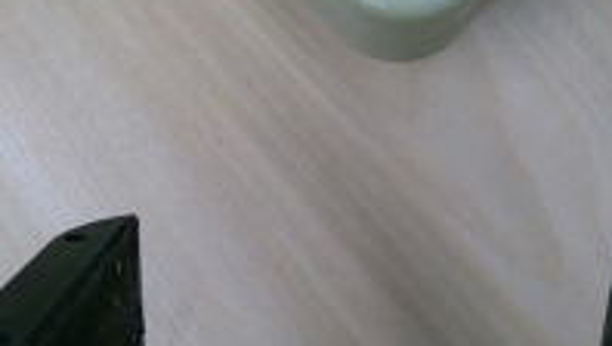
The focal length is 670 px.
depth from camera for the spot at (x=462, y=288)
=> 17.3 cm
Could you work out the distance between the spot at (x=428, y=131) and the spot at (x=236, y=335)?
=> 7.4 cm
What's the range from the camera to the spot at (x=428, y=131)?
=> 17.6 cm
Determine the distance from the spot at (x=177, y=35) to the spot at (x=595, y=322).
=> 13.3 cm
